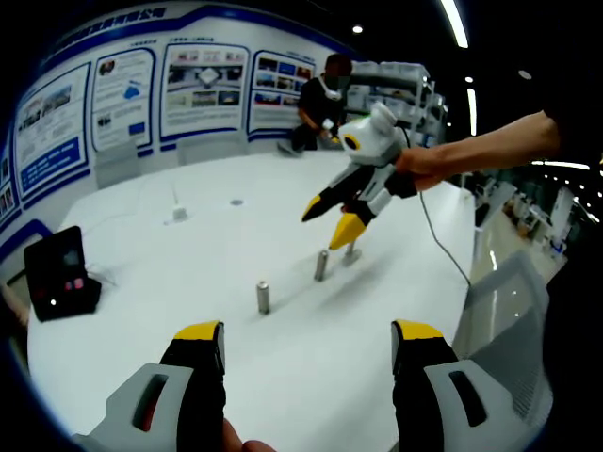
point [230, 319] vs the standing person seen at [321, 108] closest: point [230, 319]
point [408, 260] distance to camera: 39.9 centimeters
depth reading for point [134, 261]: 28.8 centimeters
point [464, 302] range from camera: 29.2 centimeters
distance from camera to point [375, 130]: 21.9 centimeters
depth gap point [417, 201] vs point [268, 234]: 31.9 centimeters
